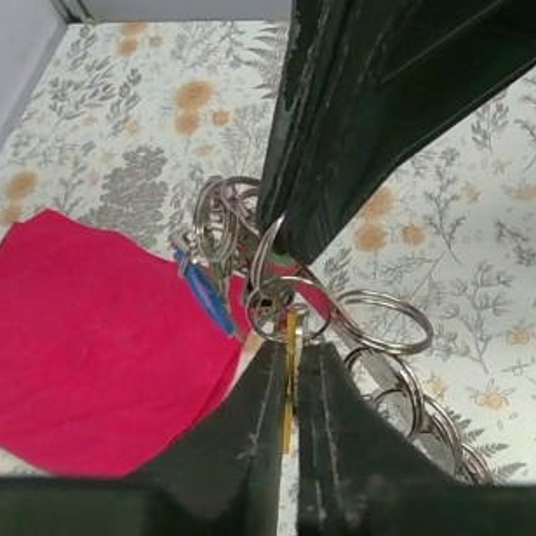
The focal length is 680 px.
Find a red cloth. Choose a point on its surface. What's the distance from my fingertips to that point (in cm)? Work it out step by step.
Where the fingertips would meet: at (289, 358), depth ≈ 14.9 cm
Red cloth: at (80, 355), depth ≈ 61.2 cm
Forward = object depth − fingertip depth = 61.2 − 14.9 = 46.3 cm
Right of the fingertips ≈ -20.1 cm
Down from the fingertips ≈ 5.6 cm
Total distance = √(forward² + right² + down²) = √(46.3² + (-20.1)² + 5.6²) = 50.8 cm
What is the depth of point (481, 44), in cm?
15.3
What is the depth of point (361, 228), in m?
0.629
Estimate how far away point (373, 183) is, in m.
0.142
